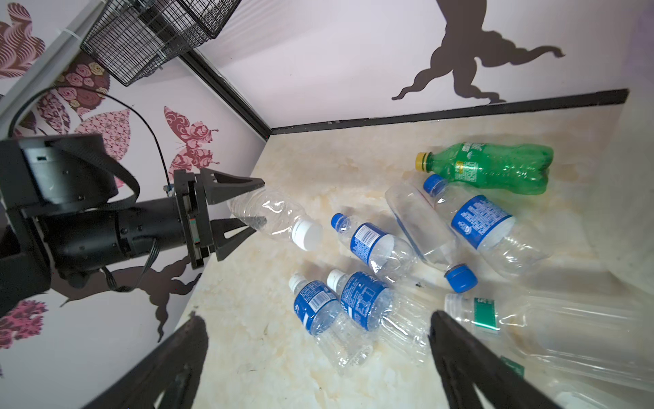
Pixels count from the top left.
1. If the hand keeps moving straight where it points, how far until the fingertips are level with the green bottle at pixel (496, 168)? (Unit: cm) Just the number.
21.7
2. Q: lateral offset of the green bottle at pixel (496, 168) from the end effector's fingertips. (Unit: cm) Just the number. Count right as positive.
23.7
